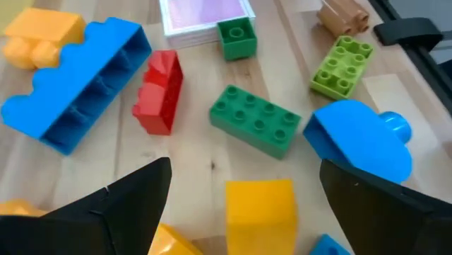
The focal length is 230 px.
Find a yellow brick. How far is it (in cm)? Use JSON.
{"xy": [260, 212], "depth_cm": 10.5}
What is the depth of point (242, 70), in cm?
21.9
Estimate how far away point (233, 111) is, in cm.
17.5
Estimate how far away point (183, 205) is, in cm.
16.4
